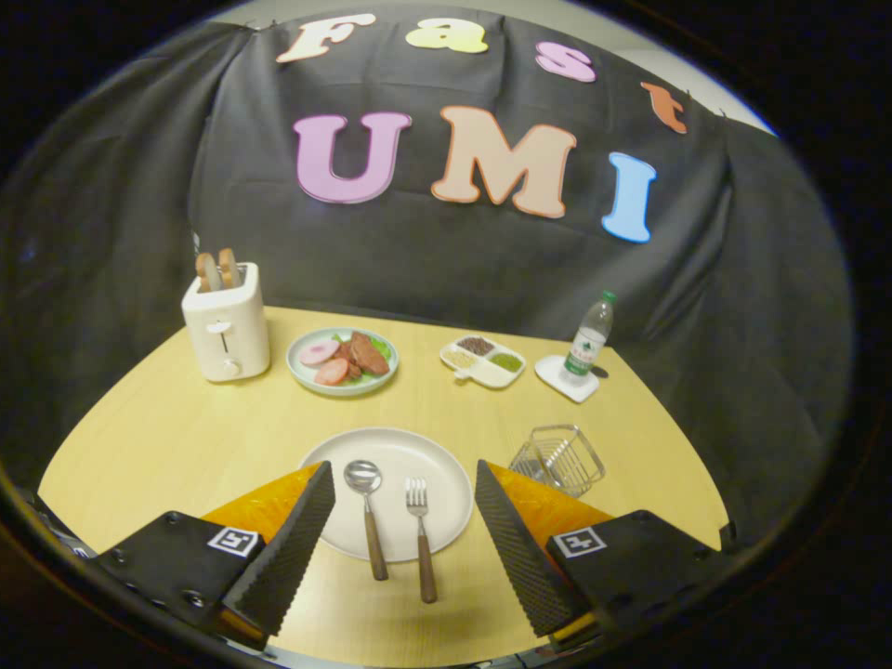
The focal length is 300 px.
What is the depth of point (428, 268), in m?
0.772
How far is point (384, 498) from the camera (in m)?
0.323
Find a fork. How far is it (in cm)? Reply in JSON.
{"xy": [415, 484], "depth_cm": 34.5}
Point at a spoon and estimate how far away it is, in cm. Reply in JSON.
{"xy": [361, 475], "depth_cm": 34.8}
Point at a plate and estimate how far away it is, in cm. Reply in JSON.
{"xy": [304, 373], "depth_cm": 54.1}
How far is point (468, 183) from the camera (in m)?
0.645
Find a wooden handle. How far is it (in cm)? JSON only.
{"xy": [424, 544], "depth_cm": 25.3}
